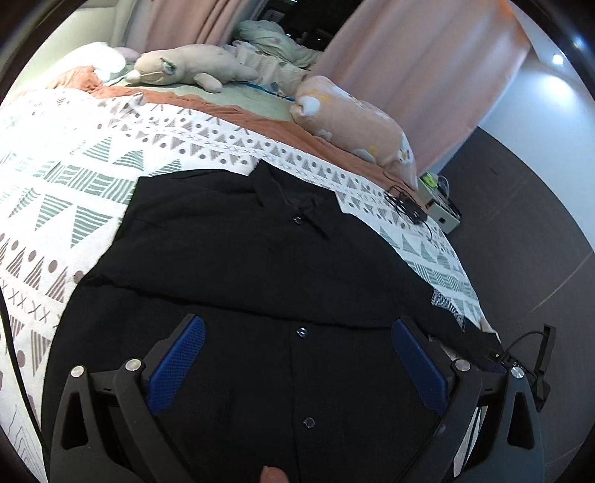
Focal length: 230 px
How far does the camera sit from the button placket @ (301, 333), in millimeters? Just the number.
245

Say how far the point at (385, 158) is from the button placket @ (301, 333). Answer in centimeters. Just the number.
80.1

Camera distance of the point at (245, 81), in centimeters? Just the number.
88.5

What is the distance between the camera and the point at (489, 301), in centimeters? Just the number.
103.5

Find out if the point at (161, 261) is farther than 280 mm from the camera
No

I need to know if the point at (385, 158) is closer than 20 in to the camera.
No

